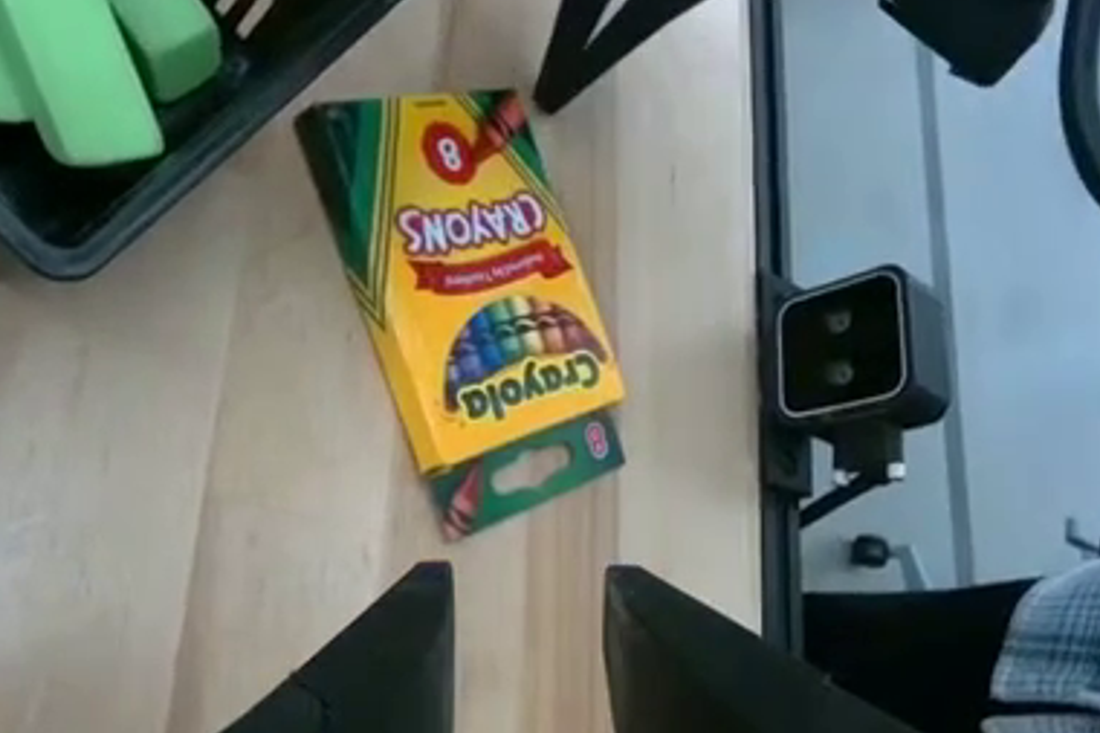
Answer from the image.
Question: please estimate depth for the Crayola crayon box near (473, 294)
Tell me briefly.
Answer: Looking through the camera, the Crayola crayon box near (473, 294) is about 9.7 in away.

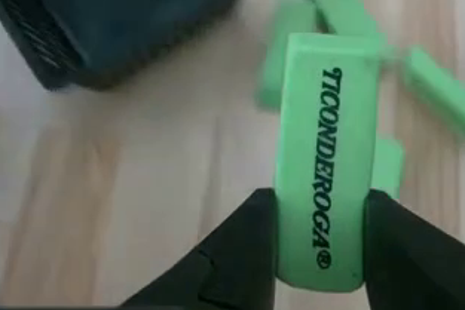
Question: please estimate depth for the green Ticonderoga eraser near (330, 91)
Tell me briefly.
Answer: Looking through the camera, the green Ticonderoga eraser near (330, 91) is about 4.2 in away.

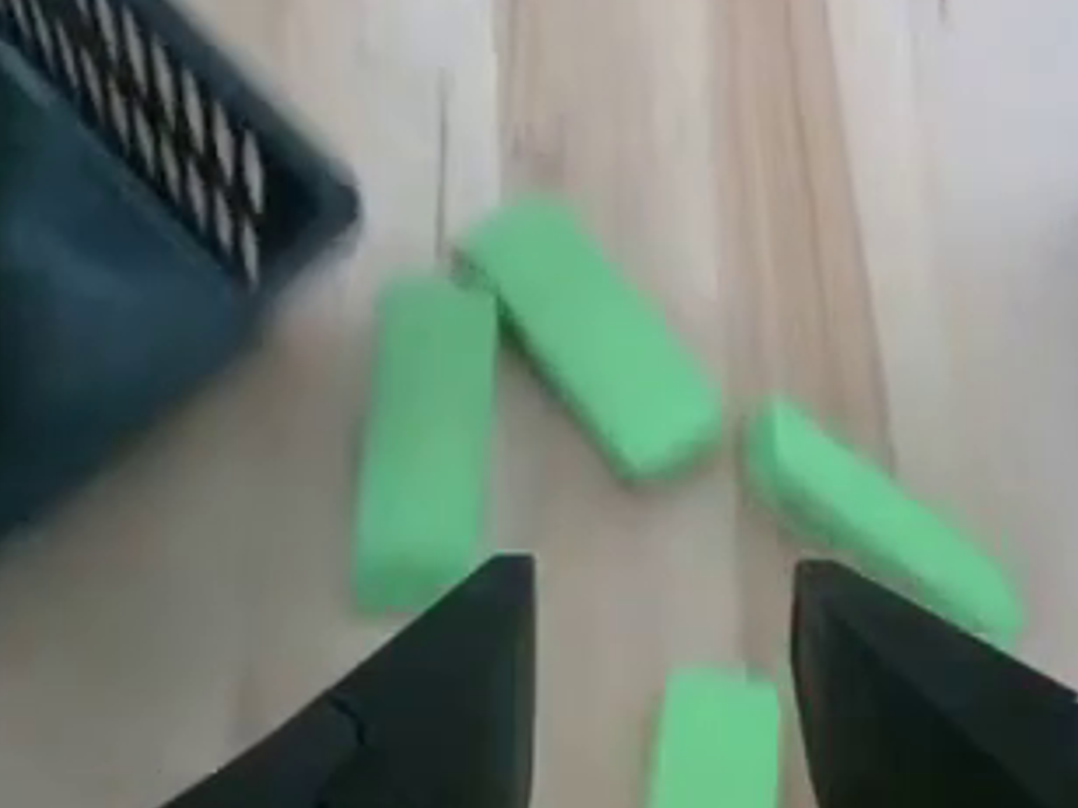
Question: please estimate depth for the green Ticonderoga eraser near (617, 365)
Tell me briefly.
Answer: Looking through the camera, the green Ticonderoga eraser near (617, 365) is about 8.1 in away.

